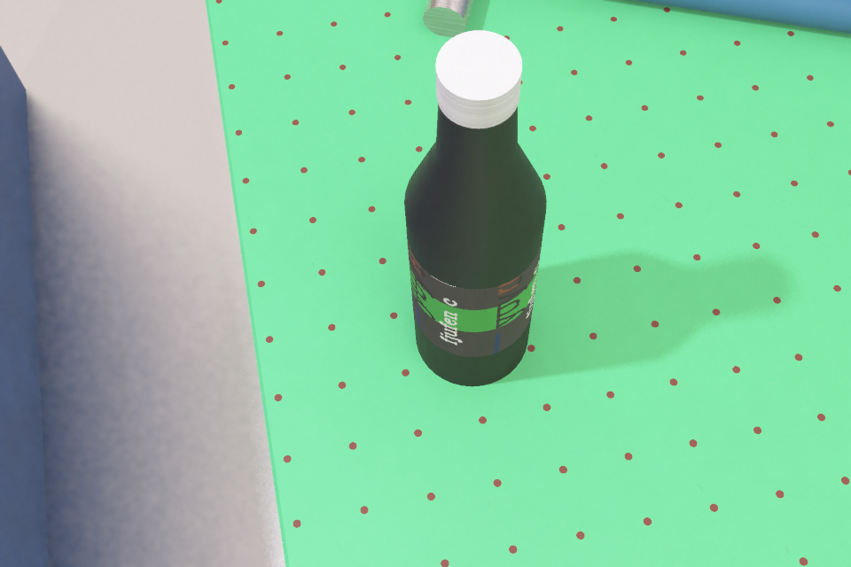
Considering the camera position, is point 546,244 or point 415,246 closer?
point 415,246

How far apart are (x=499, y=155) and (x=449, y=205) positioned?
1.35 inches

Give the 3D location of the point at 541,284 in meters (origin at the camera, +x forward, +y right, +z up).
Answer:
(0.605, 0.063, -0.001)

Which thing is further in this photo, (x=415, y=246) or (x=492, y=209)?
(x=415, y=246)

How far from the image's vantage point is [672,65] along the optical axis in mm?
668

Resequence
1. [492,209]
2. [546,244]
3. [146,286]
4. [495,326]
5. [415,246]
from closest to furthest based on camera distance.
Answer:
1. [492,209]
2. [415,246]
3. [495,326]
4. [546,244]
5. [146,286]

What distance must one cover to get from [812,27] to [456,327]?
1.051 ft

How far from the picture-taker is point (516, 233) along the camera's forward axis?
45.1 cm

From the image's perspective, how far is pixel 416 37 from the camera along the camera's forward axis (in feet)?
2.238

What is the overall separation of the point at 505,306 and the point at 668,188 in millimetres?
177

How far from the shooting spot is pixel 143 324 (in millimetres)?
1289

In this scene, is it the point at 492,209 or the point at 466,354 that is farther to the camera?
the point at 466,354

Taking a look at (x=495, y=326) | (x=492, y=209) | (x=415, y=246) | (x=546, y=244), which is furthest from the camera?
(x=546, y=244)

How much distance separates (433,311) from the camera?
51.3 cm

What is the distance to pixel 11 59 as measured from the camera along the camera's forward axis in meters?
1.465

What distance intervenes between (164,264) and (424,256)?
907 mm

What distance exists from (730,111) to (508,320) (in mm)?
228

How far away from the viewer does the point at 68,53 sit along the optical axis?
4.813 ft

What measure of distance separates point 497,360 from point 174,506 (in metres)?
0.735

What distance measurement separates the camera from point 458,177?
1.397 feet

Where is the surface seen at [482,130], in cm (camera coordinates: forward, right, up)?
(39.7, 2.0, 5.4)

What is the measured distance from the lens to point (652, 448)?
56.2 centimetres

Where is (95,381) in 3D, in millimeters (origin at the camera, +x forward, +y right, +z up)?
(1259, -373, -111)
